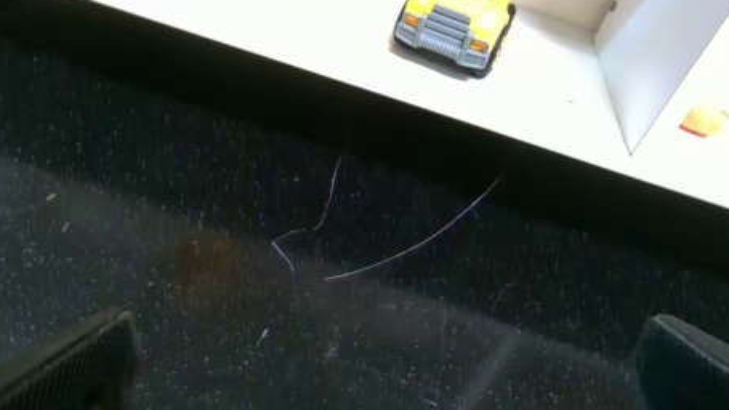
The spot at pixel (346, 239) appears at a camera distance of 31.9cm.
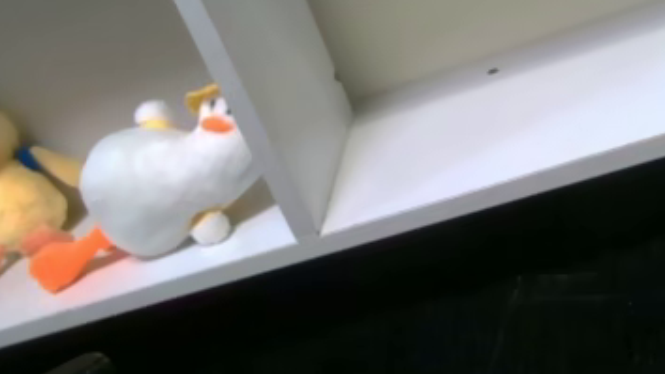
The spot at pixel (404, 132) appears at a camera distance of 40.2cm.
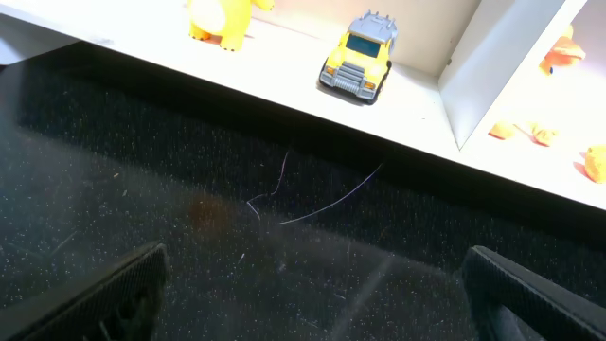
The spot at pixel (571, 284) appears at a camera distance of 31.5cm.
